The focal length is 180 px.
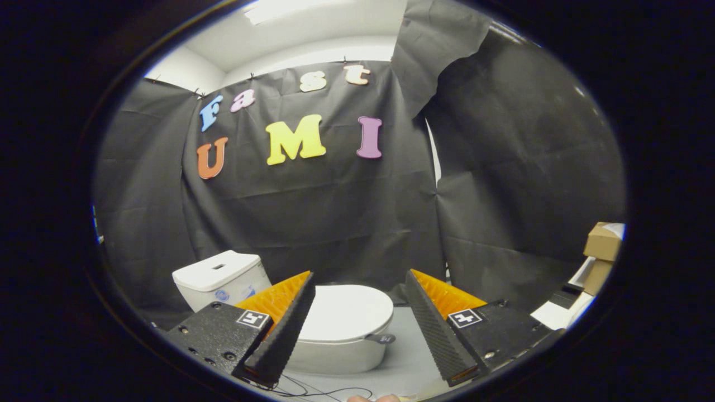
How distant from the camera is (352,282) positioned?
1.141m

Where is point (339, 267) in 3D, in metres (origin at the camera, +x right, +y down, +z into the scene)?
(-0.155, 0.489, 1.124)

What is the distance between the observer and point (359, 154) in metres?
1.050

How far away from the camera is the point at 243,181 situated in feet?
3.373

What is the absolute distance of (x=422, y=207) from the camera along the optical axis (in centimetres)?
100.0

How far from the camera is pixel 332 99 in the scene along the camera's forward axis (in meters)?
1.013

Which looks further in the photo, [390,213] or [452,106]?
[390,213]

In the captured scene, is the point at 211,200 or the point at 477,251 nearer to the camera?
the point at 477,251

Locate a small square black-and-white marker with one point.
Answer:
[253,319]

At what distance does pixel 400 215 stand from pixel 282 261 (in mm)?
856

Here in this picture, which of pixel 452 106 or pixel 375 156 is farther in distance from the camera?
pixel 375 156

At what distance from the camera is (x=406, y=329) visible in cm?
69.8

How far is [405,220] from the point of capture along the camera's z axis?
3.517ft

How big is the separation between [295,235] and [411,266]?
776 mm

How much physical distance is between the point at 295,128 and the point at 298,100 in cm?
27.5

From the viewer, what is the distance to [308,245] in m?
1.090

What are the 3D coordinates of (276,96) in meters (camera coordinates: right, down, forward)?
(-0.646, -0.928, 0.997)

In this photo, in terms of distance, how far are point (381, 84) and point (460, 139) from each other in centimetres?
80.4
